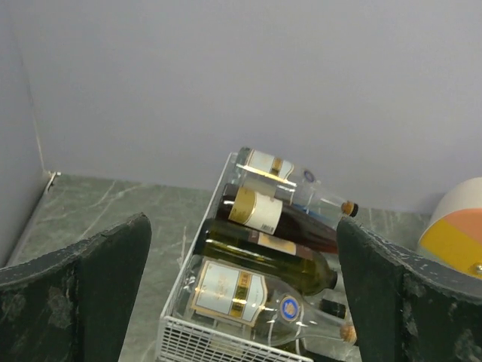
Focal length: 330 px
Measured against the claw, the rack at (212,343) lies left.
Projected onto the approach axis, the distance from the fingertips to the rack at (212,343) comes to 2 cm.
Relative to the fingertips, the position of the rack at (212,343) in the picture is lower.
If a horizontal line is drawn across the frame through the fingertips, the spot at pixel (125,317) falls below it.
